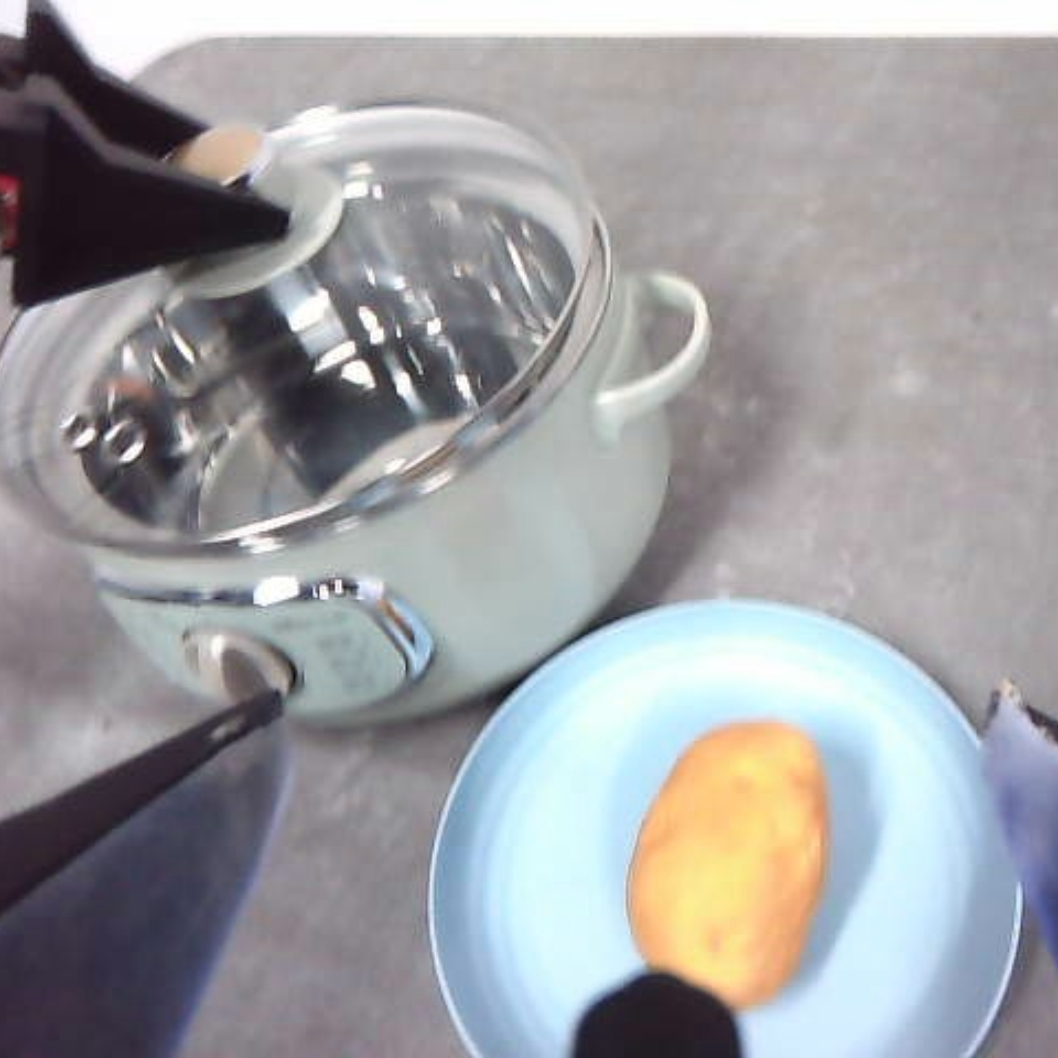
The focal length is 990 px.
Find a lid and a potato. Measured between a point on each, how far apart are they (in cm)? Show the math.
Lid: at (406, 265), depth ≈ 47.4 cm
Potato: at (732, 856), depth ≈ 30.4 cm
Gap in the image plane ≈ 26.5 cm
Depth gap = 47.4 - 30.4 = 17.0 cm
Distance = √(gap in the image plane² + depth gap²) = √(26.5² + 17.0²) = 31.5 cm
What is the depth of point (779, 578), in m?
0.439
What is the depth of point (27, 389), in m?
0.396
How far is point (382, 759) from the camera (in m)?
0.417
